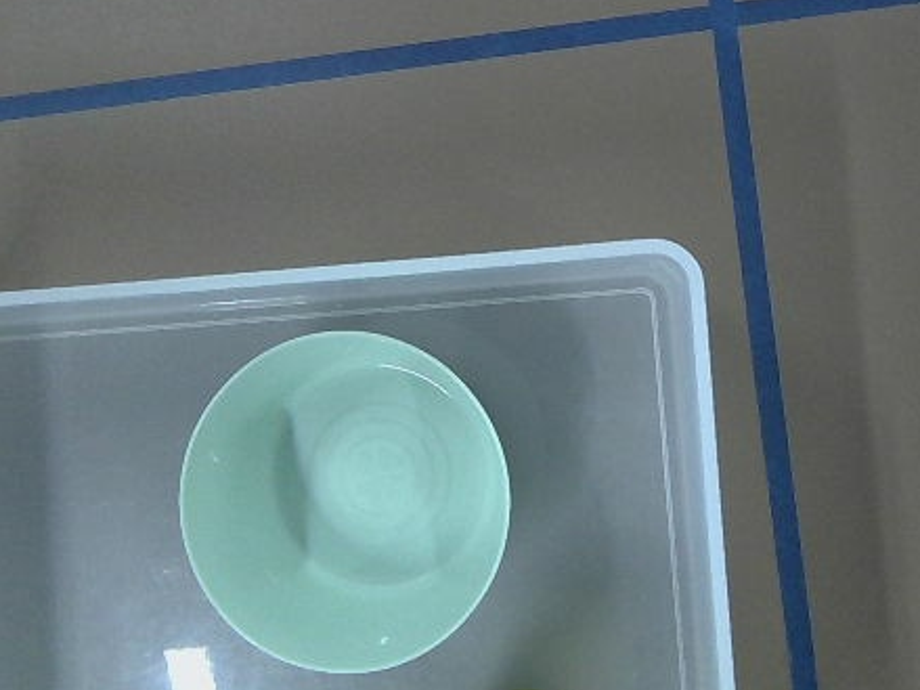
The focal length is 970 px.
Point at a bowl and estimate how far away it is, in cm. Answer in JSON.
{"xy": [344, 498], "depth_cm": 39.0}
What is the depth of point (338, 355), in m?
0.385
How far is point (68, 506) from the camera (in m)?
0.397
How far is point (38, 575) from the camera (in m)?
0.397
